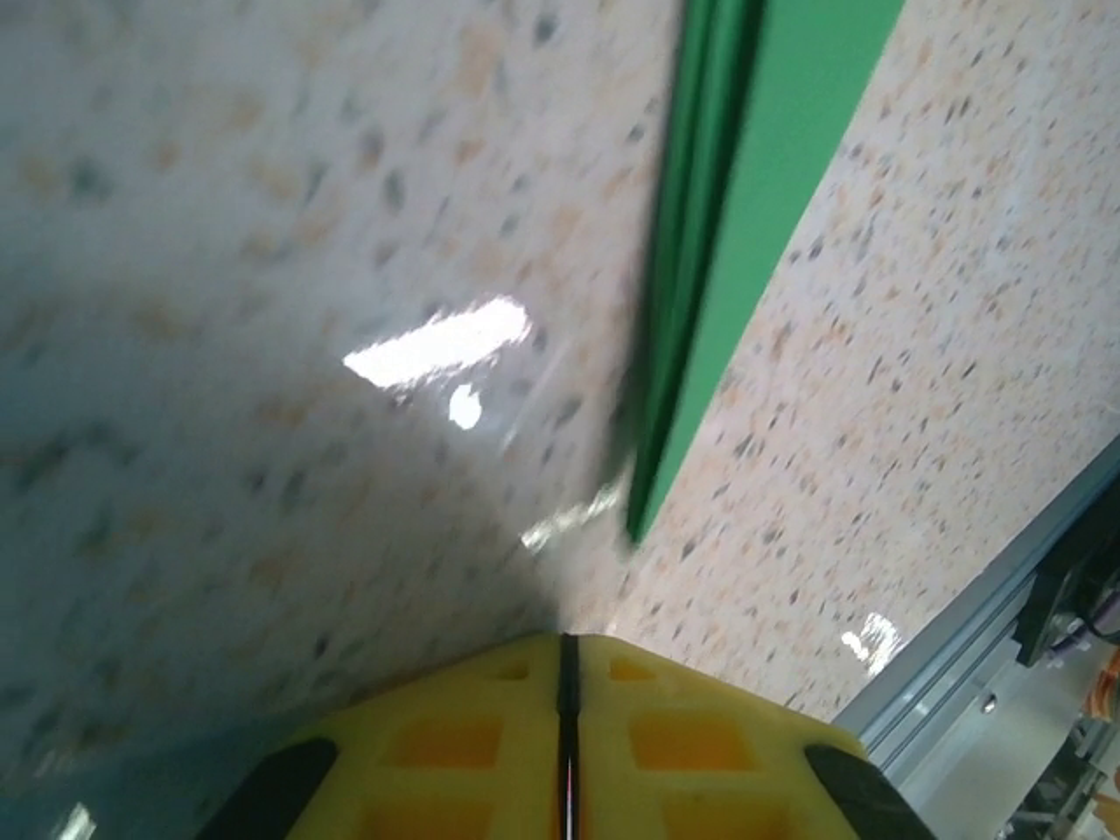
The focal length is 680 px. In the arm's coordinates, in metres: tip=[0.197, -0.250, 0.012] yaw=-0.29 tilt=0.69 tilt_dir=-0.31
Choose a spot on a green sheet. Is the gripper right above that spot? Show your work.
Green sheet: at (772, 74)
Where the gripper would land: (558, 659)
Offset right in the picture ≈ 0.028 m
Offset up in the picture ≈ 0.072 m
Picture right, in the arm's axes = (cos(yaw), sin(yaw)) = (cos(-0.29), sin(-0.29)) = (0.958, -0.286)
Picture up, in the arm's axes = (-sin(yaw), cos(yaw)) = (0.286, 0.958)
Move = offset right * picture right + offset up * picture up = 0.028 * (0.958, -0.286) + 0.072 * (0.286, 0.958) = (0.047, 0.061) m
New position = tip + move = (0.197, -0.250) + (0.047, 0.061) = (0.244, -0.189) m
Distance to move = sqrt(0.047^2 + 0.061^2) = 0.077 m
Lined up (within 0.02 m)? 0.077 >= 0.02, so no
